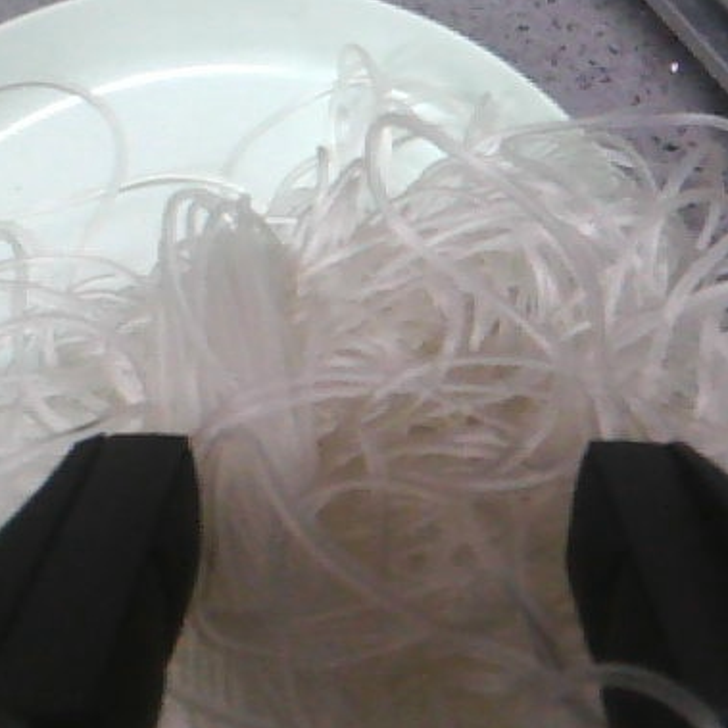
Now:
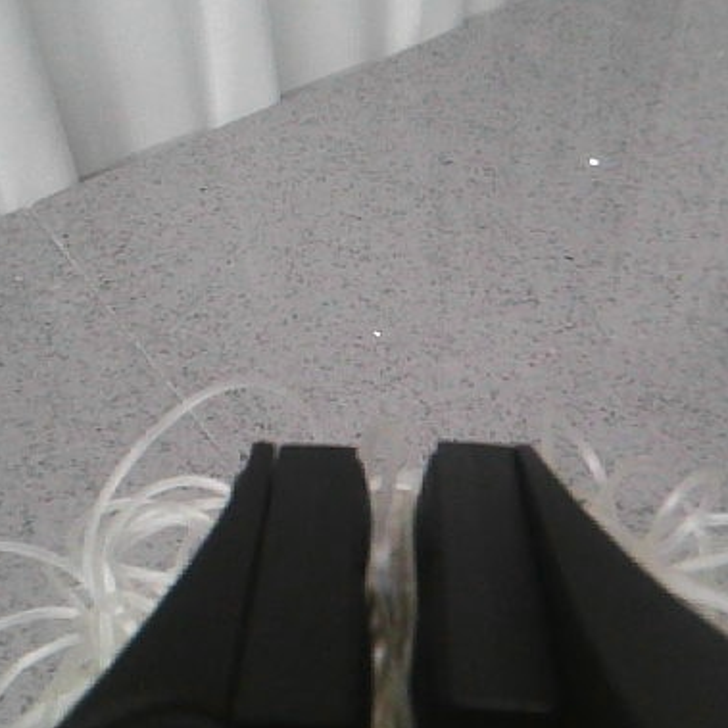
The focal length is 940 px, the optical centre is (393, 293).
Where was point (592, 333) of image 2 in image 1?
out of view
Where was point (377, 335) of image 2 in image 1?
out of view
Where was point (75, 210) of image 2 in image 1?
out of view
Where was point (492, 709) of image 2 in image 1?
on the gripper
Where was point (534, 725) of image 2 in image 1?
on the gripper
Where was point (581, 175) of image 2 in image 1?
out of view
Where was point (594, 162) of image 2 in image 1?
out of view
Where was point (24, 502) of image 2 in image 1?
out of view
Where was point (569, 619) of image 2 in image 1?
on the gripper
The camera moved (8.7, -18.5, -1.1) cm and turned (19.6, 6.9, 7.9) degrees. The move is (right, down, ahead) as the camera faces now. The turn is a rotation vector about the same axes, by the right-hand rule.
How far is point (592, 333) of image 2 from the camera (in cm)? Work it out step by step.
In image 1: out of view, so can't triangulate
Depth by eye ≈ 44.2 cm
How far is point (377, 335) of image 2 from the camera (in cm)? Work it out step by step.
In image 1: out of view, so can't triangulate
Depth by eye ≈ 44.1 cm
